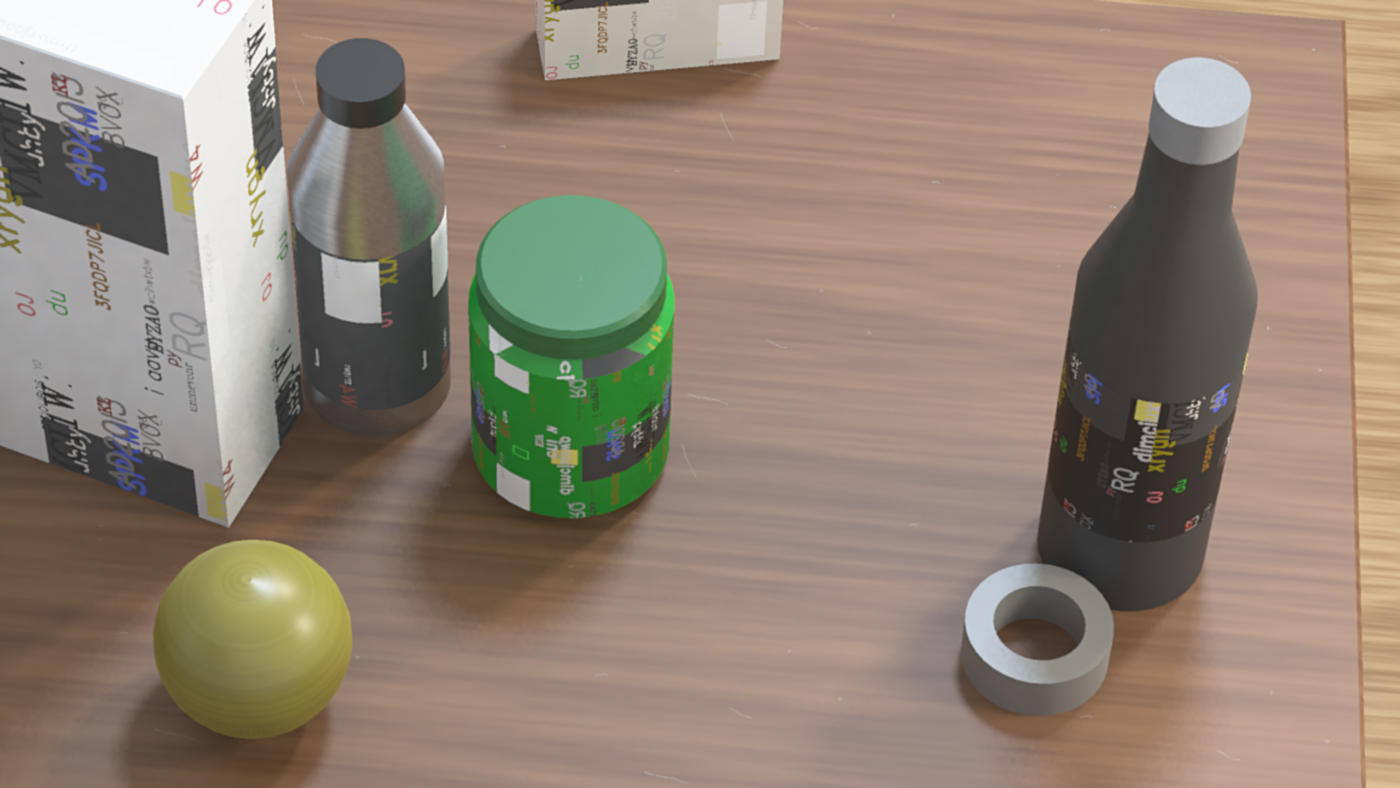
Compute the norm of the vector from the jar at (571, 356) to the ball at (252, 639). [cm] Answer in a sentence.

The 3D distance between the jar at (571, 356) and the ball at (252, 639) comes to 15 cm.

I want to know how far the bottle at (369, 248) is from the camera. [cm] Answer in a sentence.

The range from the camera to the bottle at (369, 248) is 134 cm.

Guess how far pixel (177, 586) is from the lens. [cm] Answer in a sentence.

The distance from the camera to pixel (177, 586) comes out to 131 cm.

Camera-to-jar at (571, 356) range, in cm? Answer in a sentence.

From where the picture was taken, the jar at (571, 356) is about 133 cm away.

Which is nearer to the camera, would you say: pixel (223, 216) or pixel (1009, 209)? Answer in a sentence.

Of pixel (223, 216) and pixel (1009, 209), the camera is closer to pixel (223, 216).

what is distance between pixel (81, 193) and pixel (177, 586)
[cm] Tell me briefly.

Straight-line distance, pixel (81, 193) to pixel (177, 586): 13 cm.

